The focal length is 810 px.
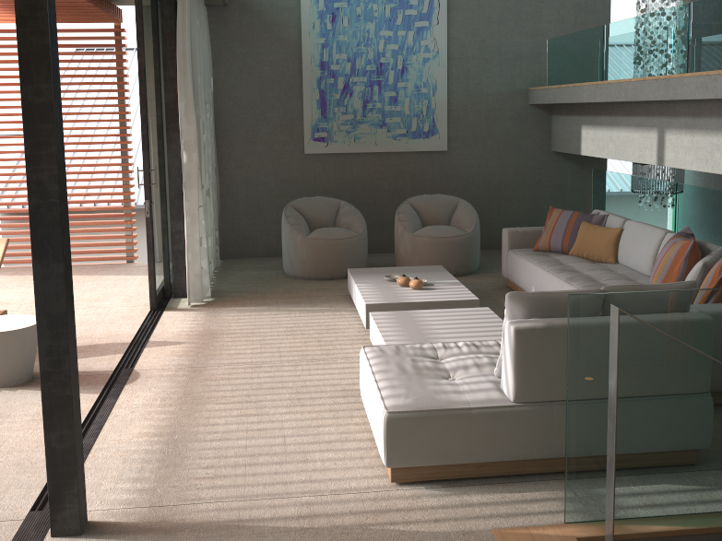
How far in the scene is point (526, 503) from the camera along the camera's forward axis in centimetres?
367

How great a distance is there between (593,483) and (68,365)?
2.21 meters

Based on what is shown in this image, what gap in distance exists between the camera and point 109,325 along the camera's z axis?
6846mm

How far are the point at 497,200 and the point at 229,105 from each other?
3433mm

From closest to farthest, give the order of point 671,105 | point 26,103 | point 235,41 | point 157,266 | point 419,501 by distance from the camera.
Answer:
1. point 26,103
2. point 419,501
3. point 671,105
4. point 157,266
5. point 235,41

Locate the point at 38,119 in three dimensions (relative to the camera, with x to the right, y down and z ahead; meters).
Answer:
(-1.25, -0.58, 3.12)

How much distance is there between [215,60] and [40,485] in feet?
20.8

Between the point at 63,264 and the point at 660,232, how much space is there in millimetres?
4734

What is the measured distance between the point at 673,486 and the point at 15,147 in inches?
645

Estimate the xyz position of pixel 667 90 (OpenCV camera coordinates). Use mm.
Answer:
(2423, -1422, 6369)

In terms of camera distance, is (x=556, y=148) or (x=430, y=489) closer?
(x=430, y=489)

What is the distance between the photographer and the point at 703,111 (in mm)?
6408

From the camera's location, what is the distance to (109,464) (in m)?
4.14

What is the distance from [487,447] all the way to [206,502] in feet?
4.26

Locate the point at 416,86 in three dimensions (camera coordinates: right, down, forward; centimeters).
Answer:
(66, -219, 956)

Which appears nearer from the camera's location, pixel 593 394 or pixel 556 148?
pixel 593 394

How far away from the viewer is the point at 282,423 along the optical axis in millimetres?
4625

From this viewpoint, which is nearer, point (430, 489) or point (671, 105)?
point (430, 489)

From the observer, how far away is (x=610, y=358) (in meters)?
3.18

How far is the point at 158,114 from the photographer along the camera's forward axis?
24.3 feet

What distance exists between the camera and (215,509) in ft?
12.0

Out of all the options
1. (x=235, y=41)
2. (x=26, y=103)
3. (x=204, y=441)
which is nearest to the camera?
(x=26, y=103)

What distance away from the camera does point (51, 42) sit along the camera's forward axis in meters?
3.09
